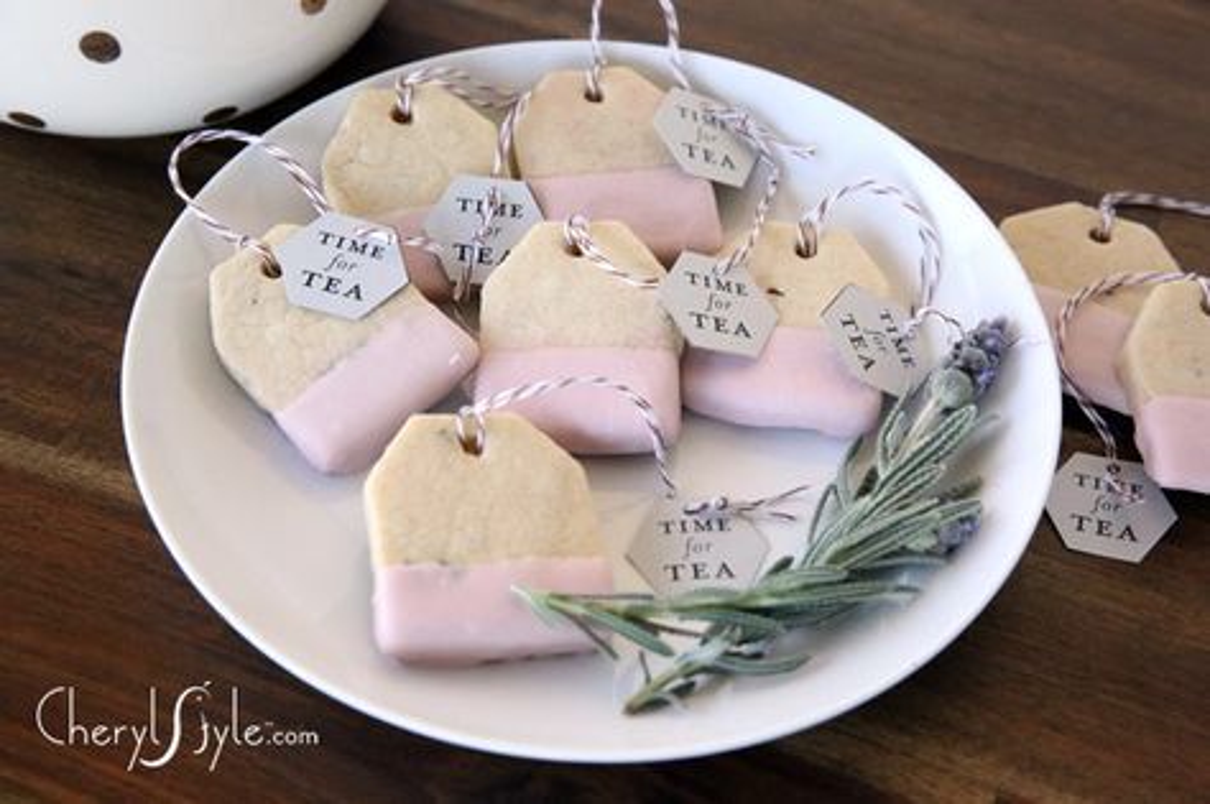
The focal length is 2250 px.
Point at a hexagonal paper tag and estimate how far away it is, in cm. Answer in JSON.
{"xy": [695, 550], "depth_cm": 63.7}
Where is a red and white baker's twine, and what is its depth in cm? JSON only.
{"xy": [654, 430], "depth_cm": 64.1}
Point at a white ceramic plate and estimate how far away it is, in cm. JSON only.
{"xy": [567, 708], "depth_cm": 59.3}
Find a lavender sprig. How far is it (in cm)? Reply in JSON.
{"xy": [833, 544], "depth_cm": 60.3}
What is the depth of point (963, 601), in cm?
60.3
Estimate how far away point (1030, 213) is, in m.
0.746
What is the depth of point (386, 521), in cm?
59.8
